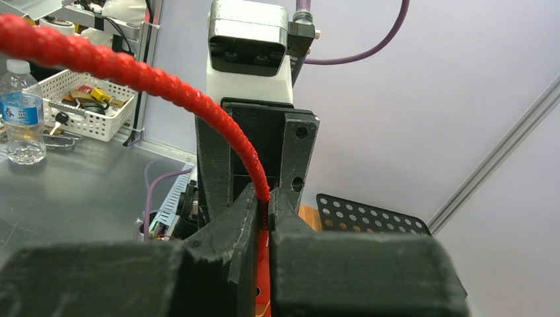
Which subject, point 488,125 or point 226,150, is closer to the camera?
point 226,150

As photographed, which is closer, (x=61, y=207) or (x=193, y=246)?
(x=193, y=246)

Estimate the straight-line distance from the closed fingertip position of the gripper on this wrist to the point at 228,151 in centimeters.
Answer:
3.7

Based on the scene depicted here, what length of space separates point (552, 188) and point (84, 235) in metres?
1.05

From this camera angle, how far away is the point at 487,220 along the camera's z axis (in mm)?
812

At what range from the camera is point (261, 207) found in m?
0.12

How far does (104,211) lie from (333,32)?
0.67 metres

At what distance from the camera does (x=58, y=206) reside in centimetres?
56.5

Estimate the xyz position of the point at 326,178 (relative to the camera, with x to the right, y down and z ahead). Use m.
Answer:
(0.158, 0.069, 0.907)

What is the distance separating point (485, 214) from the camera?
82.3cm

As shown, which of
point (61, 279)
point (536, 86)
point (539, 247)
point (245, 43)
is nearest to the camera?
point (61, 279)

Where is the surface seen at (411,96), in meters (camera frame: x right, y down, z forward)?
(0.366, -0.164, 0.770)

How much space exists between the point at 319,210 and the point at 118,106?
0.73m

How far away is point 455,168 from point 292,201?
34.88 inches

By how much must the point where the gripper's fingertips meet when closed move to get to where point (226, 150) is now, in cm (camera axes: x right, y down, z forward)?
(-2.4, -2.2, 2.0)

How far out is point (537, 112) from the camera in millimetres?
756

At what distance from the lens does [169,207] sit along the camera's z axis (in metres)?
0.67

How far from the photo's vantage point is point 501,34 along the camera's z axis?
2.248ft

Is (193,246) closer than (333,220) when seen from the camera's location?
Yes

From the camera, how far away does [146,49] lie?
716mm

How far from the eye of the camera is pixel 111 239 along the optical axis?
21.63 inches

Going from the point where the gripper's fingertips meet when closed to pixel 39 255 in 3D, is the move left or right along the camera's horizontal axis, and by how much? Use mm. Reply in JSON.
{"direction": "left", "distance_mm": 22}

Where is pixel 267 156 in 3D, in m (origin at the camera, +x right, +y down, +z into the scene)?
(-0.006, 0.000, 0.185)

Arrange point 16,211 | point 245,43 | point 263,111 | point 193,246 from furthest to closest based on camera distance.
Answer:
point 16,211 → point 263,111 → point 245,43 → point 193,246

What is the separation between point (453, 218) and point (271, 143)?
3.176ft

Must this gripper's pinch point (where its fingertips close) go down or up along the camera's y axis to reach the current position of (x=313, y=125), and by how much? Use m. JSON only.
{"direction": "up", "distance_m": 0.037}

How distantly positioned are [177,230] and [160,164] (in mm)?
259
